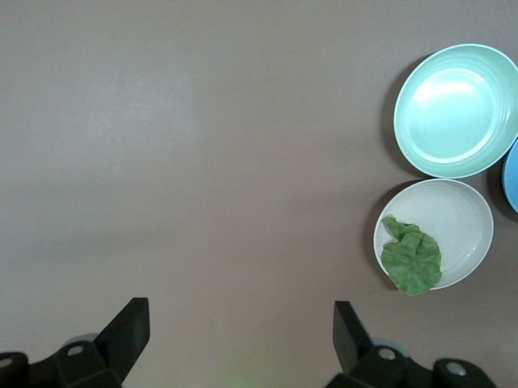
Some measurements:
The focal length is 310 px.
- What gripper opening do I need for the lettuce located at (410, 261), in meters? Just the number.
= 0.108
- Let me check the distance from the beige plate located at (458, 215) to the lettuce located at (410, 261). Use meters. Just the number.
= 0.112
